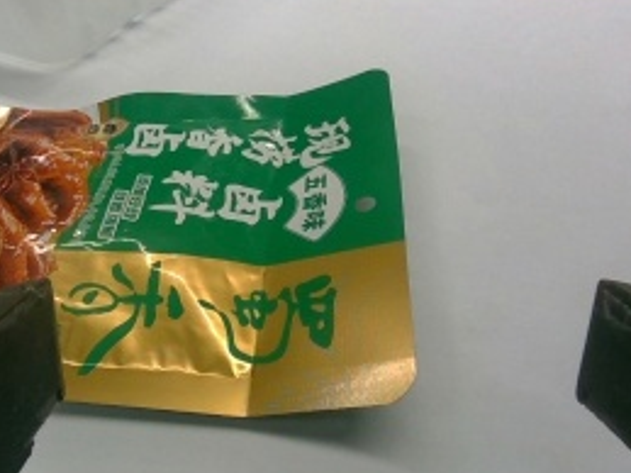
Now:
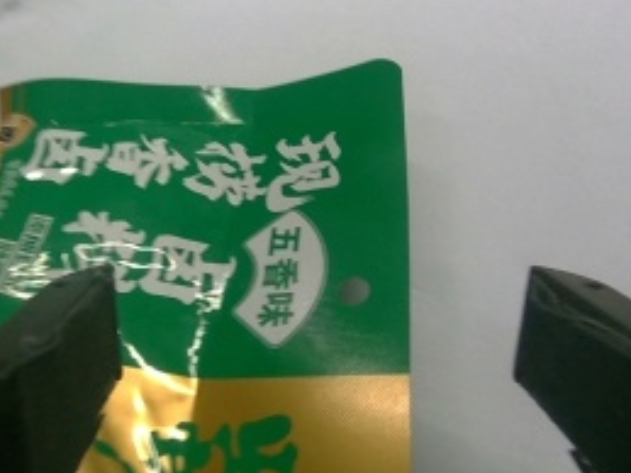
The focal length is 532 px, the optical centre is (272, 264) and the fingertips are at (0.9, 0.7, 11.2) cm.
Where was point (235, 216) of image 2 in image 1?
[279, 173]
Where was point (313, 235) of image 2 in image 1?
[335, 177]
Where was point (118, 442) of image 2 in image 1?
[216, 301]
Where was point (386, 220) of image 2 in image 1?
[383, 163]
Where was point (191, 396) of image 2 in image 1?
[260, 276]
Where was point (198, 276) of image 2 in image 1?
[257, 209]
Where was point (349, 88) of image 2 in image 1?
[352, 90]
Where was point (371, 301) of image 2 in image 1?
[377, 207]
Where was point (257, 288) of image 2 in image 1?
[299, 211]
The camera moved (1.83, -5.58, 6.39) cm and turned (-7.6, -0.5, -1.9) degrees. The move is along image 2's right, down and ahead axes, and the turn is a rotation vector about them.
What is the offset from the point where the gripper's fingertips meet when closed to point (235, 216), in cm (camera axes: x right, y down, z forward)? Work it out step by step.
In image 1: (279, 173)
Lens distortion: small
Corrected for the turn = (279, 173) rotated by (7.6, 0.5, 1.9) degrees = (288, 99)
Disparity in y = 99 − 216 = -117 px
Pixels from centre = 99 − 264 = -165 px
Depth = (focal length × move down − pixels from centre × move ahead) ÷ disparity = (532 × (-5.58) − (-165) × 6.39) ÷ (-117) = (-2968.56 − (-1054.35)) ÷ (-117) = -1914.21 ÷ (-117) = 16.4 cm
Right of the camera = (x − centre x) × depth ÷ focal length = (235 − 272) × 16.4 ÷ 532 = -1.1 cm
Down from the camera = (y − centre y) × depth ÷ focal length = (216 − 264) × 16.4 ÷ 532 = -1.5 cm
Offset = (right, down, depth) − fingertips = (-1.1, -1.5, 16.4) − (0.9, 0.7, 11.2) = (-2.0, -2.2, 5.2) cm
Would closing now pinch that exact spot? no
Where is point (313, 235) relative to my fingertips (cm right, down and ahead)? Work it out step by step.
In image 1: (335, 177)
Lens distortion: small
Corrected for the turn = (335, 177) rotated by (7.6, 0.5, 1.9) degrees = (346, 105)
Disparity in y = 105 − 235 = -130 px
Pixels from centre = 105 − 264 = -159 px
Depth = (focal length × move down − pixels from centre × move ahead) ÷ disparity = (532 × (-5.58) − (-159) × 6.39) ÷ (-130) = (-2968.56 − (-1016.01)) ÷ (-130) = -1952.55 ÷ (-130) = 15.0 cm
Right of the camera = (x − centre x) × depth ÷ focal length = (313 − 272) × 15.0 ÷ 532 = 1.2 cm
Down from the camera = (y − centre y) × depth ÷ focal length = (235 − 264) × 15.0 ÷ 532 = -0.8 cm
Offset = (right, down, depth) − fingertips = (1.2, -0.8, 15.0) − (0.9, 0.7, 11.2) = (0.3, -1.5, 3.8) cm
Would closing now pinch that exact spot? no
